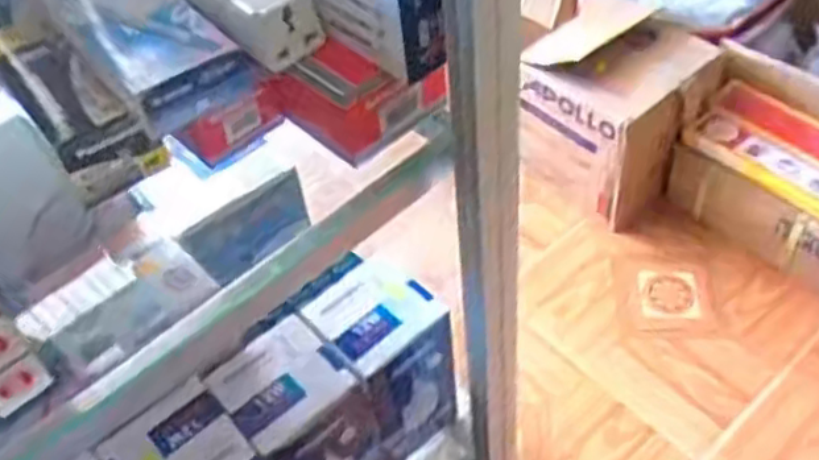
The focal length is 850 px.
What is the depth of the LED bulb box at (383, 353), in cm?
69.6
